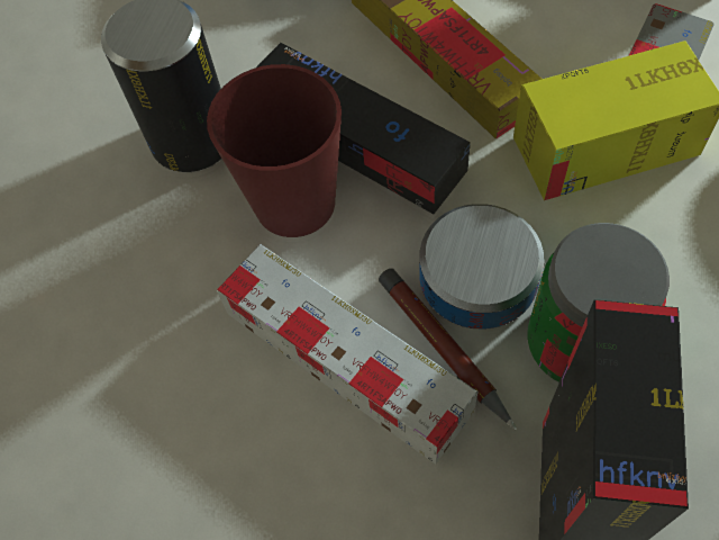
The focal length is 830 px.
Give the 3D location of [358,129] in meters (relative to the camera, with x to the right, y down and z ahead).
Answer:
(0.000, -0.103, 0.611)

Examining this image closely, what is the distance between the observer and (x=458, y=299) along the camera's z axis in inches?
21.37

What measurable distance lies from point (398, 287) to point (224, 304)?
120 mm

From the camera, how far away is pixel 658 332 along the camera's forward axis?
367mm

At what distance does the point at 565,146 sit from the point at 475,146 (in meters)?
0.097

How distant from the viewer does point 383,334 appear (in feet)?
1.738

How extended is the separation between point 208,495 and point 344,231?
0.209m

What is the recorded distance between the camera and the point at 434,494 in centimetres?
51.8

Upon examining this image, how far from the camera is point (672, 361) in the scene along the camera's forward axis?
14.17 inches

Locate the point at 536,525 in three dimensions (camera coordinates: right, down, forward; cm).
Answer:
(10.9, 15.7, 50.4)

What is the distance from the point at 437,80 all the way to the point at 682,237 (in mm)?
230

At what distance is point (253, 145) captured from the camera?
1.972 ft

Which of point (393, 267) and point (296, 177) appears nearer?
point (296, 177)

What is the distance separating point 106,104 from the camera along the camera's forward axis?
26.99 inches

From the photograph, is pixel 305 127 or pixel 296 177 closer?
pixel 296 177

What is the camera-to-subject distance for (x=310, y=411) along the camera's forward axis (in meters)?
0.549

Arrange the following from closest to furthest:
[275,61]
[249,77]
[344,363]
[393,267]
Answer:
1. [344,363]
2. [249,77]
3. [393,267]
4. [275,61]
